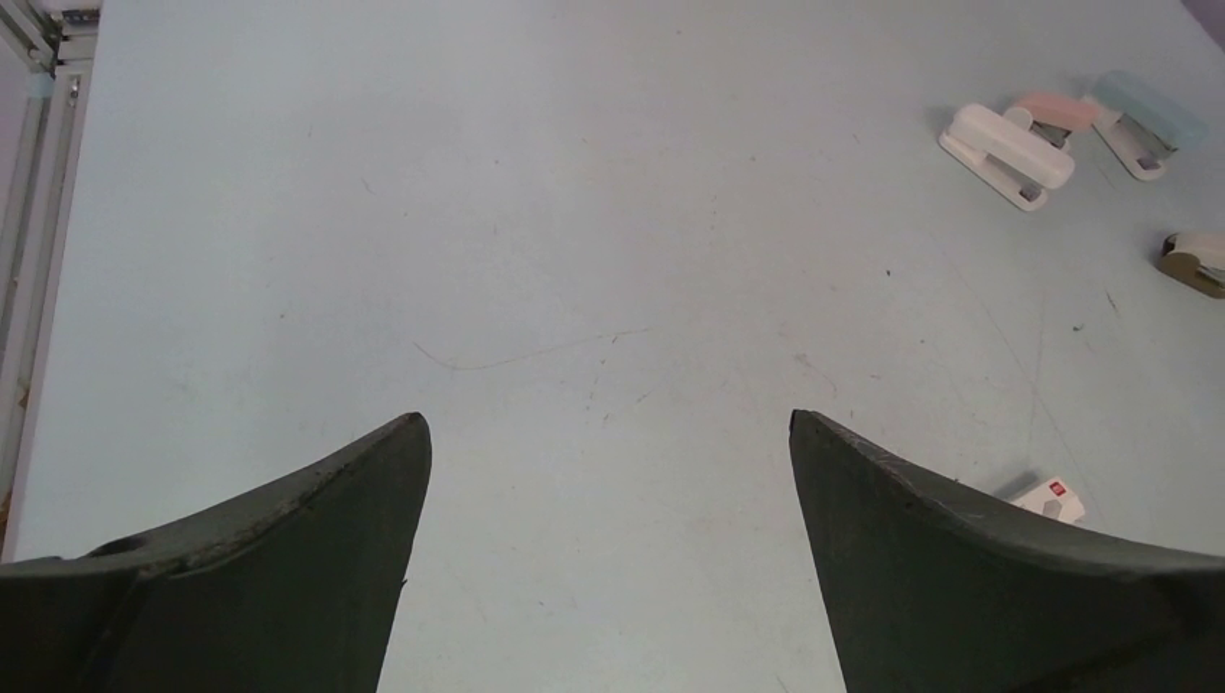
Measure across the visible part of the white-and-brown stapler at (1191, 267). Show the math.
Real size: about 4.5 cm
Edge pixels: (1191, 233), (1191, 286)
Size in pixels = 286 - 233 = 53 px
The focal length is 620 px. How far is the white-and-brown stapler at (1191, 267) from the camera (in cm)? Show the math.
Depth = focal length * real size / size in pixels = 620 * 4.5 / 53 = 52.6 cm
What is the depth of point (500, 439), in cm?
40.6
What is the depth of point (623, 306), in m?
0.46
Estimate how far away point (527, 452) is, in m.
0.41
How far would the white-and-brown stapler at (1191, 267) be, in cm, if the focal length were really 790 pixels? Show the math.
Depth = focal length * real size / size in pixels = 790 * 4.5 / 53 = 67.1 cm
